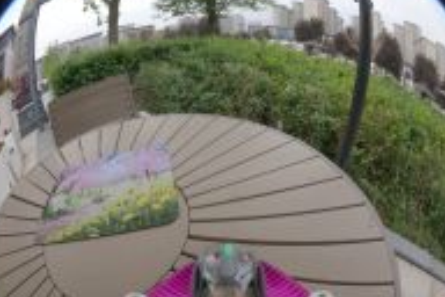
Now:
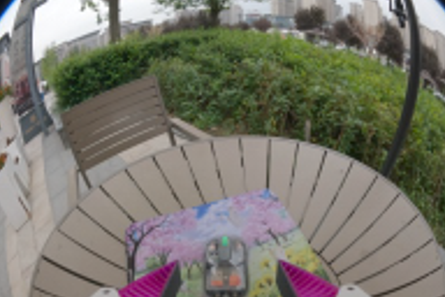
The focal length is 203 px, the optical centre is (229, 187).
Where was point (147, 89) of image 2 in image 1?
[119, 85]
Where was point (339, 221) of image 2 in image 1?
[219, 168]
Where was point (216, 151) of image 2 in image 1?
[144, 124]
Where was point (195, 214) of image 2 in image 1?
[104, 160]
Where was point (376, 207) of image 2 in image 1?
[275, 162]
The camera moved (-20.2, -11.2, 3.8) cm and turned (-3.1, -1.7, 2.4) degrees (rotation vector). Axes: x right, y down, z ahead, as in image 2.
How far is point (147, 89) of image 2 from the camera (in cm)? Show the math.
Match in image 1: (119, 85)
Lens distortion: too large to triangulate
Estimated depth: about 82.9 cm
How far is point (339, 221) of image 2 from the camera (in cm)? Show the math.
Match in image 1: (219, 168)
Lens distortion: too large to triangulate
Estimated depth: about 31.7 cm
